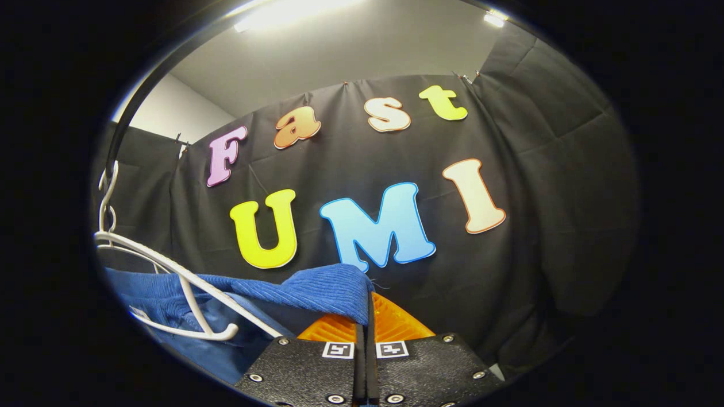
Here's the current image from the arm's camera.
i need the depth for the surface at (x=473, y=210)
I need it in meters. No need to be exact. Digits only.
0.58
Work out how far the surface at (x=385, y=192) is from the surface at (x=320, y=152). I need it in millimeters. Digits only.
316
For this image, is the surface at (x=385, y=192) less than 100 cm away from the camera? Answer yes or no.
yes
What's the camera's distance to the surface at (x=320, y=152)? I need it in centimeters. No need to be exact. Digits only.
70
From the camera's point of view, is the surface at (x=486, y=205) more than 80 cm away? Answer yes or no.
no
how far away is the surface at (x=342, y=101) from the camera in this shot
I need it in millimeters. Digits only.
763
